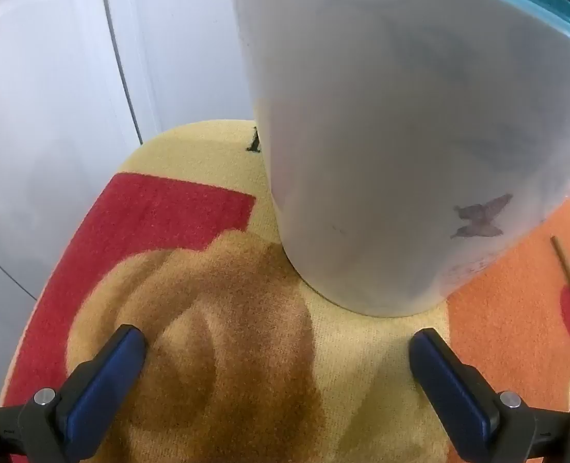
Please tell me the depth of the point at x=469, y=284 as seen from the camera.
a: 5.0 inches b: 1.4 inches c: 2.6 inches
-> a
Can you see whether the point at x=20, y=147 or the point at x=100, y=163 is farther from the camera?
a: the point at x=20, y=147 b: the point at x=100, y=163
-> b
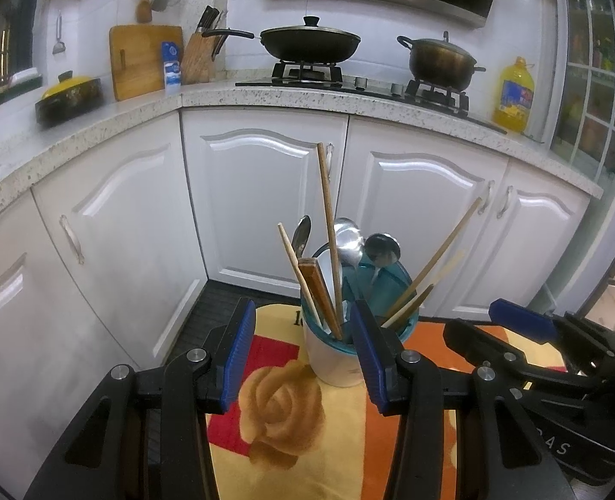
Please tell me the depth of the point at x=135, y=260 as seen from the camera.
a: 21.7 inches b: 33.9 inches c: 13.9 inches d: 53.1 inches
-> a
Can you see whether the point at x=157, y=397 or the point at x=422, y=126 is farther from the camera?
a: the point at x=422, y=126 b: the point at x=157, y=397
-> a
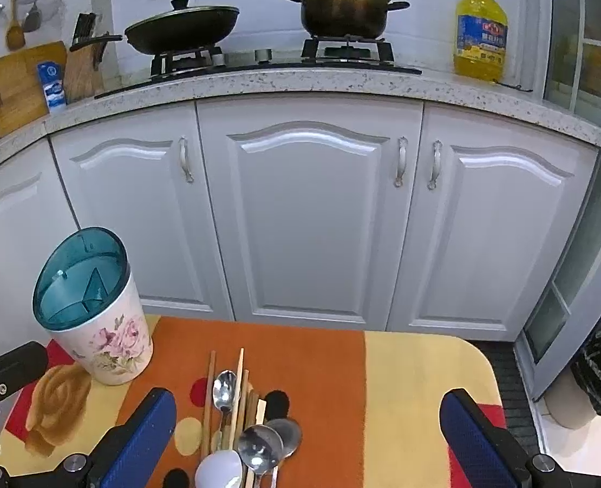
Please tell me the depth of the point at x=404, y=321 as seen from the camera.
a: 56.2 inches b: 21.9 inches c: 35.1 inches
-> c
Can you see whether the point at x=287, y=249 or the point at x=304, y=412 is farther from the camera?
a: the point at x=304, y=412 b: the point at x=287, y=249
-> b
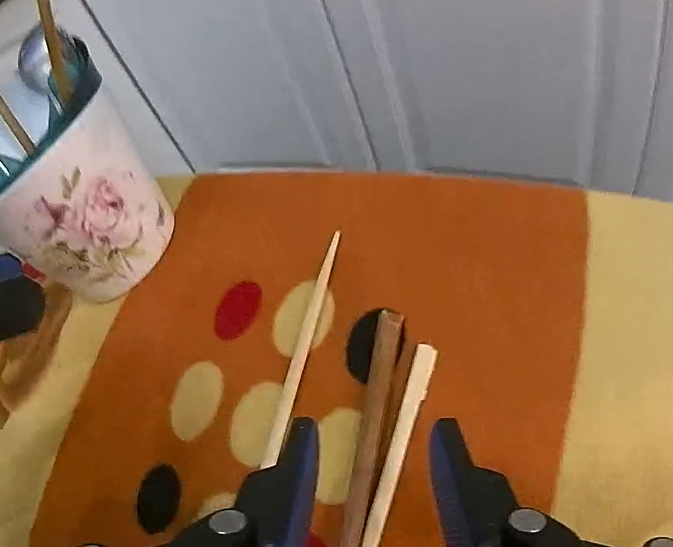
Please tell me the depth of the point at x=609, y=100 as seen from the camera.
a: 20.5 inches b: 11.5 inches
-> a
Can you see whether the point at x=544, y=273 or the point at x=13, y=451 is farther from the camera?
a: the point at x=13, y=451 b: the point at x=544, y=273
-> a
